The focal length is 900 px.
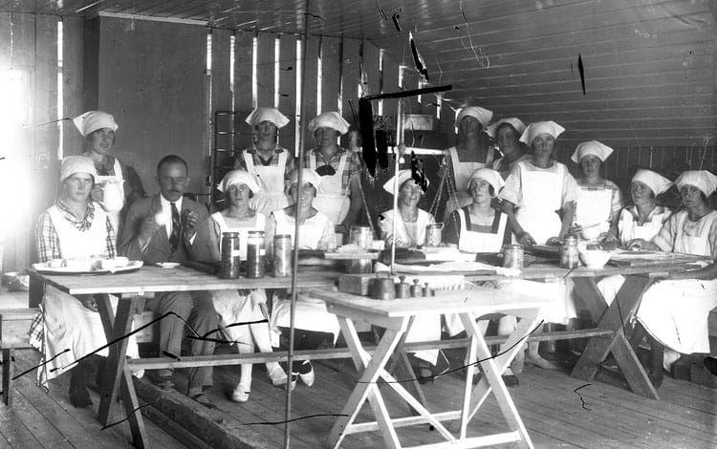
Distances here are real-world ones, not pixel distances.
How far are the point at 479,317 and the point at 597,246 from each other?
2.78ft

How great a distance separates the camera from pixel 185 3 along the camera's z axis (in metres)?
7.12

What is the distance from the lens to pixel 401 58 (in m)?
8.70

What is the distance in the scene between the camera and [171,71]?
7.70 m

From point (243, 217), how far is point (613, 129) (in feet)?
11.3

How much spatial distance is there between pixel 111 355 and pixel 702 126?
189 inches

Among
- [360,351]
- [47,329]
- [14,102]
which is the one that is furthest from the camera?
[14,102]

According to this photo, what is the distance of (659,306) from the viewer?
568 centimetres

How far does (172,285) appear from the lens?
413 cm

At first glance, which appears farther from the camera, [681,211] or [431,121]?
[431,121]

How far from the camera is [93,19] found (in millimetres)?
7496

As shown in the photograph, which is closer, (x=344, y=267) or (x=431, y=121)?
(x=344, y=267)

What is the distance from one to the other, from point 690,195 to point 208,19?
4.23 m

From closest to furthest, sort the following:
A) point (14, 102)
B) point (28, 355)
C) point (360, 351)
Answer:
point (360, 351) → point (28, 355) → point (14, 102)

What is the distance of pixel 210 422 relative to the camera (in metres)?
3.96

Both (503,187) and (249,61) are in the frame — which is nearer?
(503,187)

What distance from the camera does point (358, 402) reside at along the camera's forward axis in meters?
3.84

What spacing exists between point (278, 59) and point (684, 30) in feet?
13.2

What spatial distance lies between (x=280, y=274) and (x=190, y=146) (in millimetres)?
3556

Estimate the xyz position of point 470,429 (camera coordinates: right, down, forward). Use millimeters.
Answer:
(563, 1028, 4520)

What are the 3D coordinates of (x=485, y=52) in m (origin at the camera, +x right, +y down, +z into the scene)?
(0.99, -1.35, 7.04)

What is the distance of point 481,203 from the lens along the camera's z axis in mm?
5895

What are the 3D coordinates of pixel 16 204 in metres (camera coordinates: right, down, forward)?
(-2.85, -0.16, 7.51)
